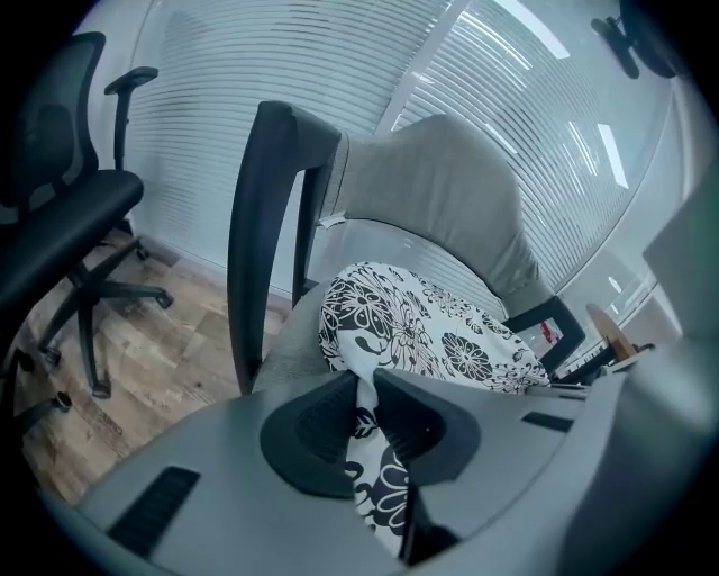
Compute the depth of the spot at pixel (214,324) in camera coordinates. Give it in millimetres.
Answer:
512
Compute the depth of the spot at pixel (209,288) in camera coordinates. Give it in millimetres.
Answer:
576
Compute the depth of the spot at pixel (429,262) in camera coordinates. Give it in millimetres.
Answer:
569
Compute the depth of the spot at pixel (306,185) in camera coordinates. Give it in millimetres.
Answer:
148
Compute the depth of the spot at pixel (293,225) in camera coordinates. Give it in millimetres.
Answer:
503
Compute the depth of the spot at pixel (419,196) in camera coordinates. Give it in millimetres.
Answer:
294
